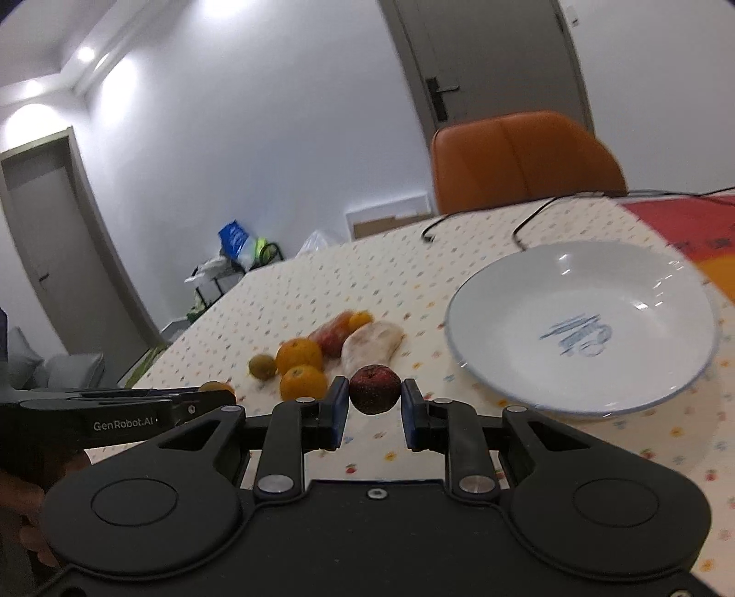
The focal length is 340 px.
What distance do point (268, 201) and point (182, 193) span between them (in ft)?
2.243

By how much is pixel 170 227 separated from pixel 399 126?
1696 mm

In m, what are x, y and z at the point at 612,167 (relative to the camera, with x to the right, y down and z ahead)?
(0.522, -0.304, 0.589)

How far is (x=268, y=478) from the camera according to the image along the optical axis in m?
0.058

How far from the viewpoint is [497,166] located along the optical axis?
64.7cm

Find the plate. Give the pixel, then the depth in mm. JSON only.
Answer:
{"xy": [506, 368], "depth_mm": 222}

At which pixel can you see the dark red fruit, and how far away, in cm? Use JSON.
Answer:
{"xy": [375, 389], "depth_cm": 13.1}

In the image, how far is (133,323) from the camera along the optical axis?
7.601 ft

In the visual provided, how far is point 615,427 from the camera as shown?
15.6cm

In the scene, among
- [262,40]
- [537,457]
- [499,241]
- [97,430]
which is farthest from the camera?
[262,40]

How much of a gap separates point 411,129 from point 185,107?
1.411 metres

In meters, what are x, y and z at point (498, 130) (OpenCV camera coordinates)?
(0.268, -0.387, 0.660)

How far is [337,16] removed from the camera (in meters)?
1.273

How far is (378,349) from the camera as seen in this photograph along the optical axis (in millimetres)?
284

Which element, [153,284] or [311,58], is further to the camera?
[153,284]

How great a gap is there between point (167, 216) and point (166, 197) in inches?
5.55

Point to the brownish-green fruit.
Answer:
(216, 388)

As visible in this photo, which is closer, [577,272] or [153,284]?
[577,272]

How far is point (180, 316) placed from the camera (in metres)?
2.485

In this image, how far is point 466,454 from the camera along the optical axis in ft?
0.225
